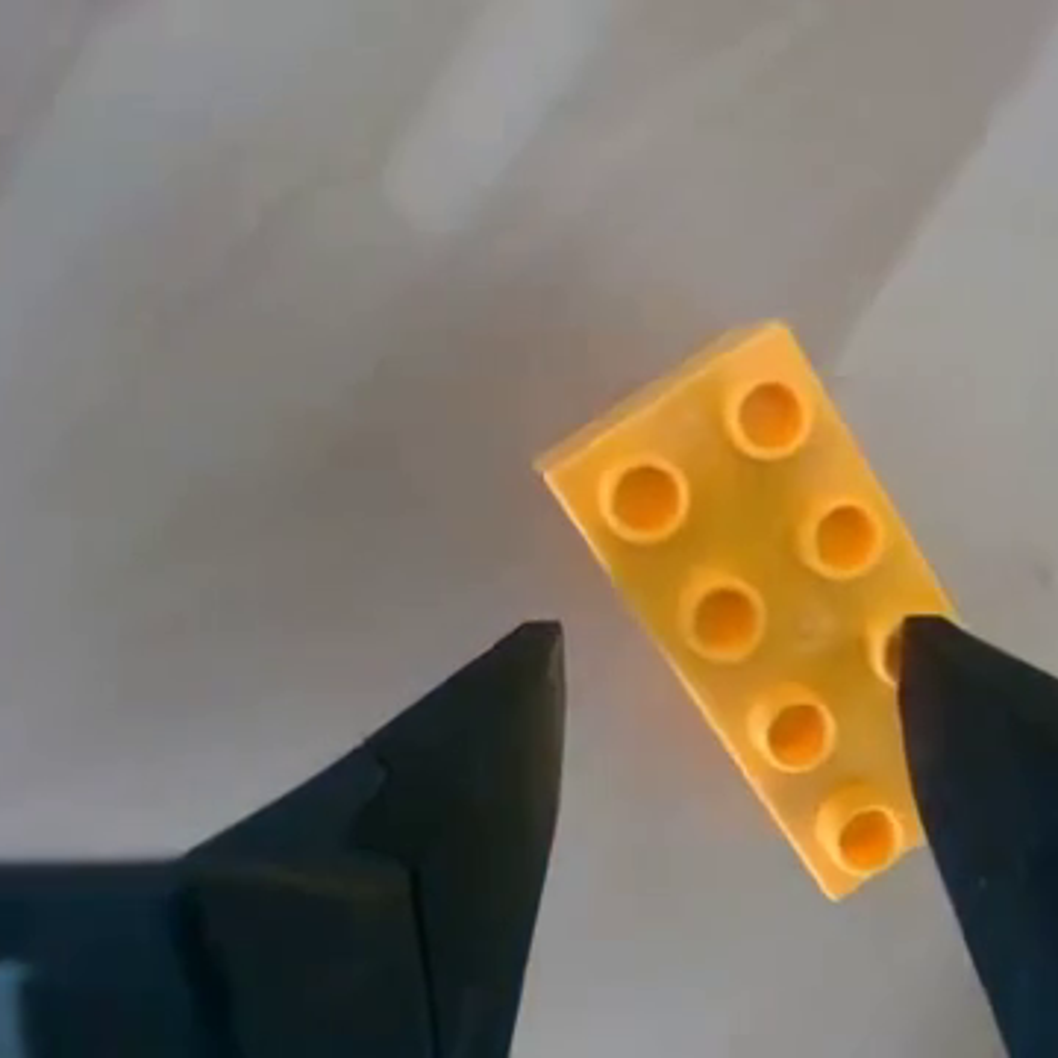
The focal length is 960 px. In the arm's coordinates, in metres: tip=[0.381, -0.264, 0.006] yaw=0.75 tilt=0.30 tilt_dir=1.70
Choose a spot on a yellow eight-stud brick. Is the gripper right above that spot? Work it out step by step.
Yellow eight-stud brick: pixel (765, 598)
Where the gripper would land: (726, 687)
Gap right in the image ~ 0.005 m
Gap up in the image ~ 0.011 m
Image right, in the arm's axes = (cos(yaw), sin(yaw)) = (cos(0.75), sin(0.75)) = (0.732, 0.682)
Image up, in the arm's axes = (-sin(yaw), cos(yaw)) = (-0.682, 0.732)
Move = gap right * image right + gap up * image up = 0.005 * (0.732, 0.682) + 0.011 * (-0.682, 0.732) = (-0.004, 0.011) m
Target = tip + move = (0.381, -0.264) + (-0.004, 0.011) = (0.377, -0.253) m
Length of the move = sqrt((-0.004)**2 + 0.011**2) = 0.012 m
Lined up (within 0.02 m)? 0.012 < 0.02, so yes
